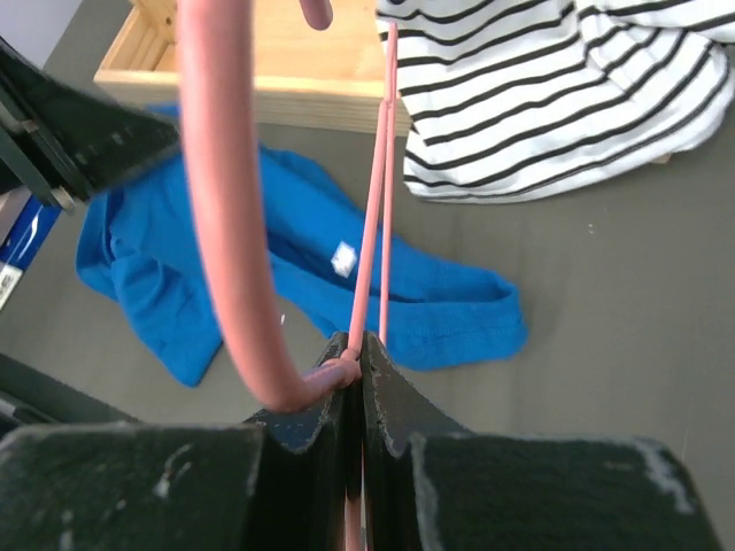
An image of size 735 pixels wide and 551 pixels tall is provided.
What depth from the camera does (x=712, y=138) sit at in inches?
12.07

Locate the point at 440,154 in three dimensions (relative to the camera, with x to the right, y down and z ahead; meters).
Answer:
(0.051, -0.087, 0.313)

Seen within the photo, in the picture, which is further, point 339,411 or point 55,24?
point 55,24

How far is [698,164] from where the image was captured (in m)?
0.305

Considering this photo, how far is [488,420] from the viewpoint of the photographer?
296mm

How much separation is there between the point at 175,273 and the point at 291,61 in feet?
0.829

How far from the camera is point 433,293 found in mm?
304

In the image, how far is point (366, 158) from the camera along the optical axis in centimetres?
40.0

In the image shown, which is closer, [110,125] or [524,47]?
[110,125]

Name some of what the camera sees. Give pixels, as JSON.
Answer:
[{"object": "hanger", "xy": [222, 230]}]

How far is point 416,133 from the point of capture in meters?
0.330

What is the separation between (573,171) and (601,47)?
76 millimetres

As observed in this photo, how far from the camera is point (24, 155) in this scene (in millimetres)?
243

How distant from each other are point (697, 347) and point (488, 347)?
0.408ft

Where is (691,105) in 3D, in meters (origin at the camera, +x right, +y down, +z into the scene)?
(0.192, -0.103, 0.263)

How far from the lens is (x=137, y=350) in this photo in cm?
41.5

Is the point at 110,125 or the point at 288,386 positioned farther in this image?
the point at 110,125

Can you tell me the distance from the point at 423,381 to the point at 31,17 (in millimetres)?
824
